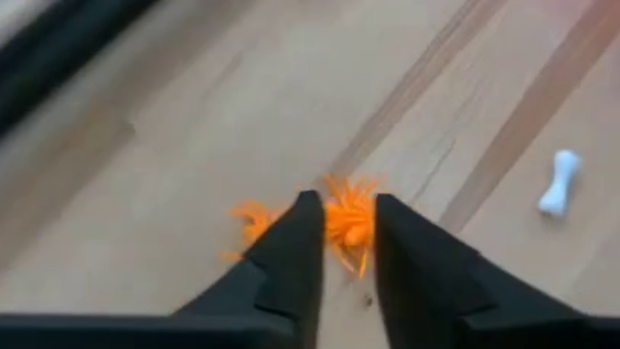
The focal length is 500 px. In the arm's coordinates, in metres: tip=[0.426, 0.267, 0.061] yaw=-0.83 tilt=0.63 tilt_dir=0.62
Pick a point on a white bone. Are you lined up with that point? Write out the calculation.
White bone: pixel (553, 204)
Where the gripper would land if lowered straight down: (320, 239)
Gap right in the image ≈ 0.089 m
Gap up in the image ≈ 0.012 m
Image right, in the arm's axes = (cos(yaw), sin(yaw)) = (cos(-0.83), sin(-0.83)) = (0.675, -0.738)
Image up, in the arm's axes = (-sin(yaw), cos(yaw)) = (0.738, 0.675)
Move = gap right · image right + gap up · image up = 0.089 · (0.675, -0.738) + 0.012 · (0.738, 0.675) = (0.069, -0.058) m
New position = tip + move = (0.426, 0.267) + (0.069, -0.058) = (0.495, 0.209) m
Distance to move = √(0.069² + (-0.058)²) = 0.090 m
Lined up (within 0.02 m)? 0.090 ≥ 0.02, so no
